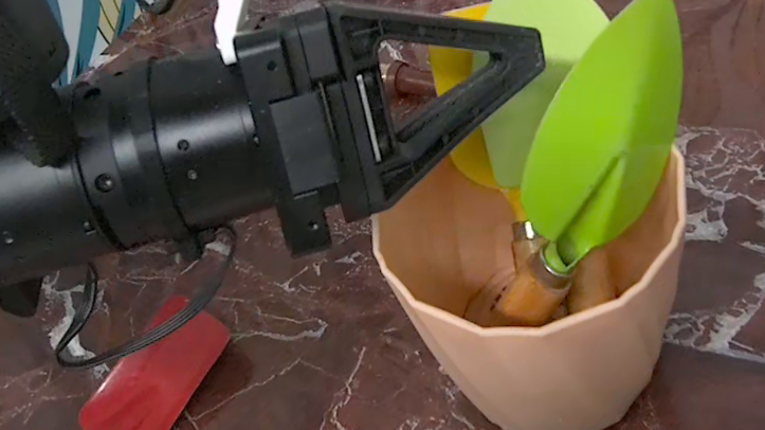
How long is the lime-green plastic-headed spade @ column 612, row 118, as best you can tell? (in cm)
My estimate is 11 centimetres.
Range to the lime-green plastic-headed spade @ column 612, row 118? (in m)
0.26 metres.
